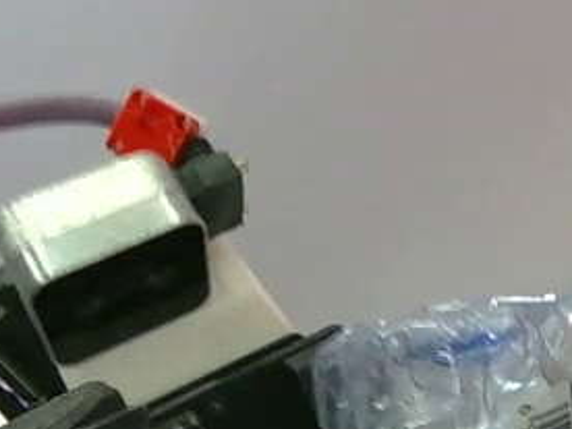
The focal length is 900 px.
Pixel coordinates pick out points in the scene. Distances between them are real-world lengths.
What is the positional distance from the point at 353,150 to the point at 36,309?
538 millimetres

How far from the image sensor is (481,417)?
5.94 inches

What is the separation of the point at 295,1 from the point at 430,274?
0.247 m

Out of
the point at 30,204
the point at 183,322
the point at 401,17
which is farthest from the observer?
the point at 401,17

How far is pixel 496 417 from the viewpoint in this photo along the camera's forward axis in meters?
0.150

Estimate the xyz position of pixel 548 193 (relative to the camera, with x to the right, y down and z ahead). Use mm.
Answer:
(228, -19, 764)

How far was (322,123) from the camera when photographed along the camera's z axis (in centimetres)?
71.9

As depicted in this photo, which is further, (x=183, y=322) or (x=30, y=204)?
(x=183, y=322)

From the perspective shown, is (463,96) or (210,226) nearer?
(210,226)

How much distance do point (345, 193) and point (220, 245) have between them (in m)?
0.505

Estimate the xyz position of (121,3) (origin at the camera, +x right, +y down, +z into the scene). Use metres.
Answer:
(-0.114, -0.149, 0.677)

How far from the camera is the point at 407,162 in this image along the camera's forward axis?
0.737 meters

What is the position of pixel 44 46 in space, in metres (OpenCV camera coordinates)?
(-0.166, -0.116, 0.672)

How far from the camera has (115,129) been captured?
0.220 m

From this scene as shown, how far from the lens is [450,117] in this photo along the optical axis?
0.736m

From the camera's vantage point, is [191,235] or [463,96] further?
[463,96]

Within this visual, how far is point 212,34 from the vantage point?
691 mm

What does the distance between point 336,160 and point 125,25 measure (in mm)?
185

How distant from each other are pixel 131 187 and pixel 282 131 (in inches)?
20.19

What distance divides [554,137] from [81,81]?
38.1 cm

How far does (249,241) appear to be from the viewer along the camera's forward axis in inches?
28.59

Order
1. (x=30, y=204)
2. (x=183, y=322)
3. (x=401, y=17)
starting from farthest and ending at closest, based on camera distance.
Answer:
(x=401, y=17)
(x=183, y=322)
(x=30, y=204)

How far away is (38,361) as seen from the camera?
0.273m
